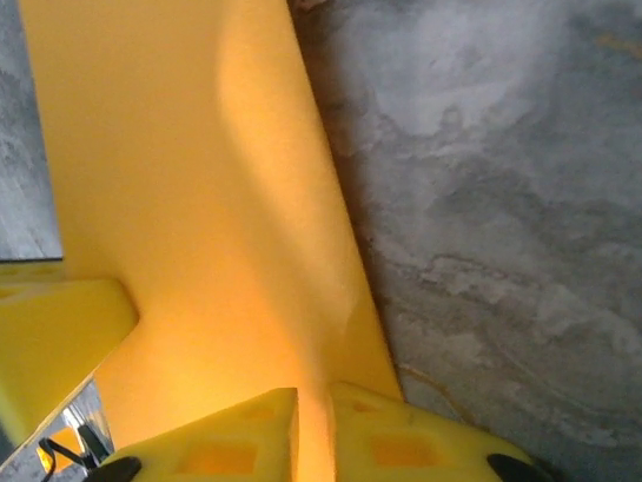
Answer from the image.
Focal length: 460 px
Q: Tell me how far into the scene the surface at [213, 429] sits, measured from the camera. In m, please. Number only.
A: 0.073
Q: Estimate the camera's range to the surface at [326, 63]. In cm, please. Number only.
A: 6.7
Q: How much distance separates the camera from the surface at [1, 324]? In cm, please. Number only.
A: 10.1
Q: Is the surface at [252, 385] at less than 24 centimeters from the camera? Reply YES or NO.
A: YES
